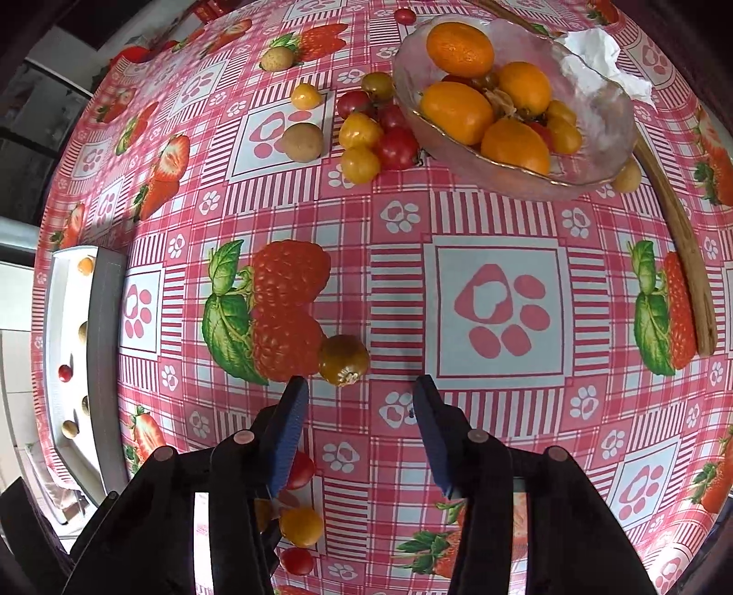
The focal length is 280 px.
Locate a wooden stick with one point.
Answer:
(677,238)

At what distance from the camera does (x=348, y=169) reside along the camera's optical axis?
129 mm

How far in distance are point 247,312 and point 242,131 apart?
13.8 centimetres

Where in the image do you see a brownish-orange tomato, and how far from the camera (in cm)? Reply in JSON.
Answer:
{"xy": [344, 359], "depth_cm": 11.6}

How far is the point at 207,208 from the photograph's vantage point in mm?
165

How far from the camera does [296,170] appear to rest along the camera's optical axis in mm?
151

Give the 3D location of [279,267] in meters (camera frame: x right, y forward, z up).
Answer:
(-0.044, 0.148, 0.025)

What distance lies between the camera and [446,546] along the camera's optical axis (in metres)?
0.113

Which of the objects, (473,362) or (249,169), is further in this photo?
(249,169)

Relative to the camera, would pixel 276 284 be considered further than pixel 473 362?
Yes

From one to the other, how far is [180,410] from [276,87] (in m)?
0.255

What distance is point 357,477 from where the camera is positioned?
0.423 ft

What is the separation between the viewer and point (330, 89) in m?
0.153

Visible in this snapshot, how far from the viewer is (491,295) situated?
0.122 m

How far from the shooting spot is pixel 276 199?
15.2 centimetres

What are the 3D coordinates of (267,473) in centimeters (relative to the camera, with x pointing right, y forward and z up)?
(-2.6, 6.6, -4.5)

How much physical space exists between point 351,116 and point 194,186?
13.0cm

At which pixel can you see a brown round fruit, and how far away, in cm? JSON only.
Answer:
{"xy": [302, 142], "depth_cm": 13.1}

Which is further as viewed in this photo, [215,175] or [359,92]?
[215,175]

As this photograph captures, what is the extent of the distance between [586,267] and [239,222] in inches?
7.86
